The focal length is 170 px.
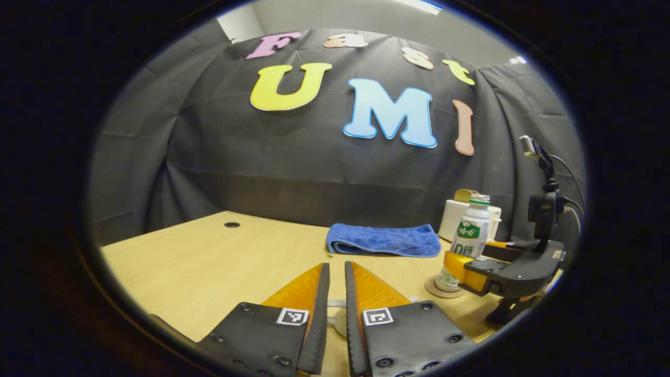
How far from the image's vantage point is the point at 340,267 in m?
0.37

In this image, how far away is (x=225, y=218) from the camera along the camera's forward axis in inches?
24.09

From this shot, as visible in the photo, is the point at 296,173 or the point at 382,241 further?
the point at 296,173

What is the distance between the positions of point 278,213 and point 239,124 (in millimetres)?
495

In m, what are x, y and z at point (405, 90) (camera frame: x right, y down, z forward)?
(0.321, -0.560, 0.635)

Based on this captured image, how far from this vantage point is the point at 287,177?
0.67 metres

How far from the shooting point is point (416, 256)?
1.398ft

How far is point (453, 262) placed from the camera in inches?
7.57

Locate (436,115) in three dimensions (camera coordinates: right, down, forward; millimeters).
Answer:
(475, -428, 648)

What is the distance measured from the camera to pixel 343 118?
0.66 meters

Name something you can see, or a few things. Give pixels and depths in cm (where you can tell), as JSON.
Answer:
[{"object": "wooden table", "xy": [209, 262], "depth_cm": 25.9}, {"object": "teapot lid", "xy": [335, 317]}]

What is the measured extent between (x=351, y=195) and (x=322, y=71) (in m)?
0.71

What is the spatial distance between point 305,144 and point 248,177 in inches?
11.71

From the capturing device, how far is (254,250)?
385 mm

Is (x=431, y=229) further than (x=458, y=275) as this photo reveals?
Yes

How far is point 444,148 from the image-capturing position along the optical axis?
666mm

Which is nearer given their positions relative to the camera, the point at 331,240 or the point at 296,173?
the point at 331,240

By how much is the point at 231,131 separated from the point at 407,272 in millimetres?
890
